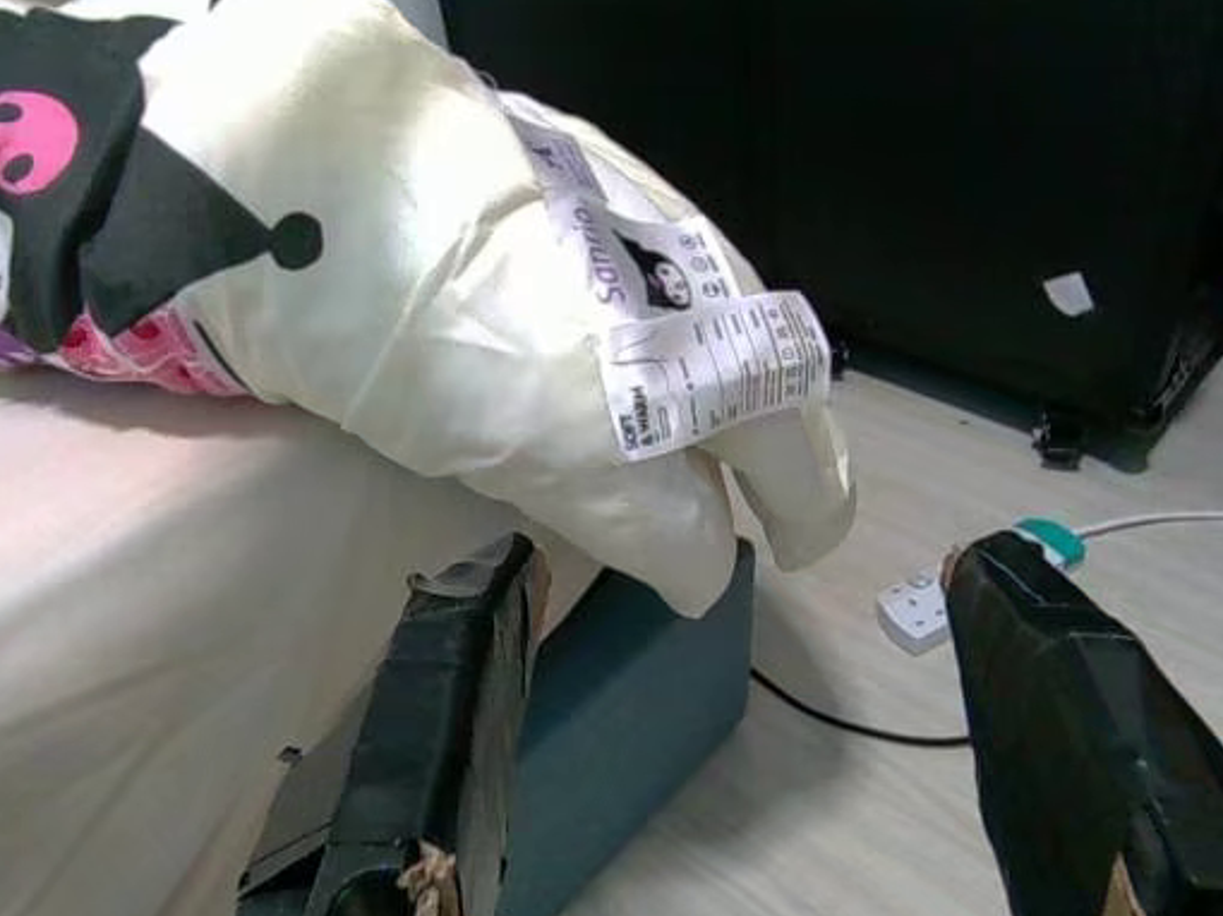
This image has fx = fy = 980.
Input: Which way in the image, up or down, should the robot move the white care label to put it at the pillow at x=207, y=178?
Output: up
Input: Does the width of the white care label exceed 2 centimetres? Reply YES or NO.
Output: YES
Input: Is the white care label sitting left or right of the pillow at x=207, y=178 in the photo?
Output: right
